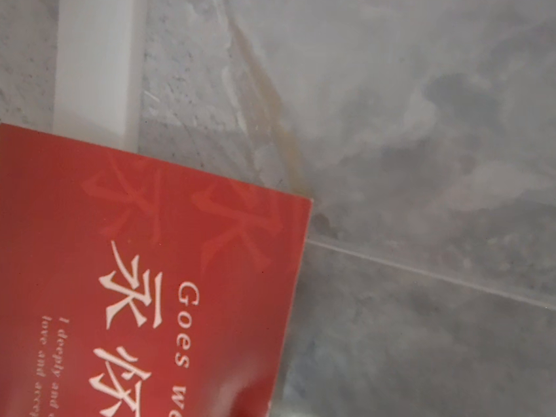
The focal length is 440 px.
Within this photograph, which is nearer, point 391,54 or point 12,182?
point 391,54

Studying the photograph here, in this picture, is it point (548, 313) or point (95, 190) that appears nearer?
point (548, 313)

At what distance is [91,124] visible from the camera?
0.402 ft

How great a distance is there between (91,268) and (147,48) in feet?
0.188

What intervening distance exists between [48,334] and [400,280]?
0.324 feet

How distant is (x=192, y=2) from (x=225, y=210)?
5.0 cm

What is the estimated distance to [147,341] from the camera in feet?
0.373

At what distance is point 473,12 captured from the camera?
0.310 ft

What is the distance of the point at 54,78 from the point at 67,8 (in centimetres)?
1.8

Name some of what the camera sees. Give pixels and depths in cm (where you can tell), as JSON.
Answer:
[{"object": "clear drawer", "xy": [416, 398]}, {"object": "red postcard", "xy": [124, 330], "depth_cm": 11.5}]

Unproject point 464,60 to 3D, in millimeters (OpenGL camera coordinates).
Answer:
(37, 28, -95)

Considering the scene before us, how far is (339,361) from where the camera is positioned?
107 millimetres

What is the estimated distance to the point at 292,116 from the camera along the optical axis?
4.22 inches

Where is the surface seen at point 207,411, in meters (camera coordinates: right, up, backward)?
(-0.019, -0.050, -0.111)

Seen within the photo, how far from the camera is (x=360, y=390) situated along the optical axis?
0.348 feet

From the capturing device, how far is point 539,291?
9.3cm

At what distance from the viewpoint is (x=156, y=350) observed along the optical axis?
4.45 inches
